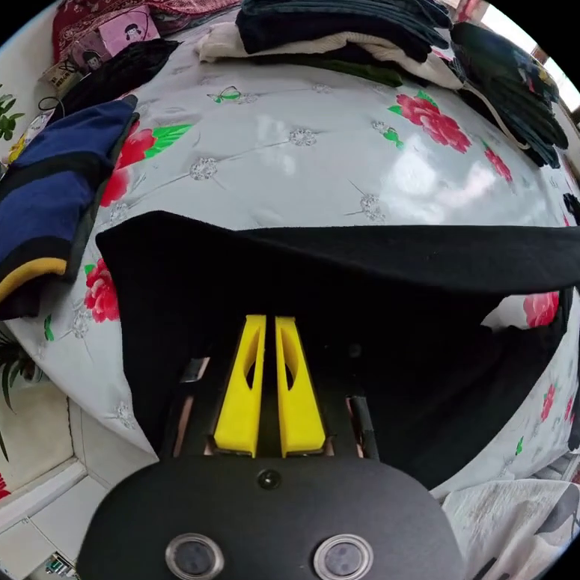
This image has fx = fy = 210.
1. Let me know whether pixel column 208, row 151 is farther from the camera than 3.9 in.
Yes
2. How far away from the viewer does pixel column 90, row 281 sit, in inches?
Around 7.7 in
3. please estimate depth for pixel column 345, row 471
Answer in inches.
Around 1.7 in
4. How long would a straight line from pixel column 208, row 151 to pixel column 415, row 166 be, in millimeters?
Around 285 mm
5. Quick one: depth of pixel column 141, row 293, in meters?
Around 0.194 m
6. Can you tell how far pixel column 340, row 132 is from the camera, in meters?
Around 0.241 m
